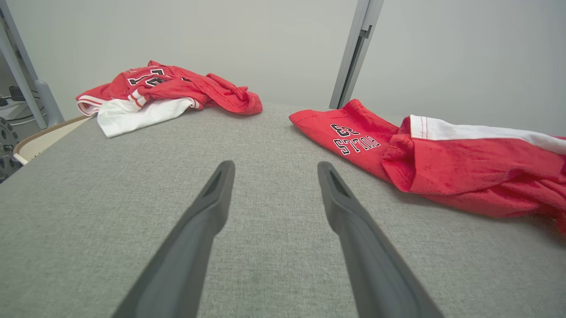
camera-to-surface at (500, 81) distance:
0.662 metres
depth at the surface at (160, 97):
0.321 metres
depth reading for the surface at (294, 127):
0.340 metres
